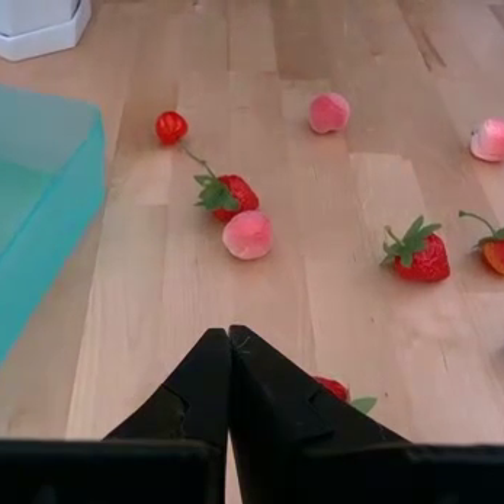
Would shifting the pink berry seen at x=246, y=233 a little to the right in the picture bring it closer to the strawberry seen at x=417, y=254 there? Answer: yes
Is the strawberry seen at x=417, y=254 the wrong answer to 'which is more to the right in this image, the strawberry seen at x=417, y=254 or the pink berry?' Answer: no
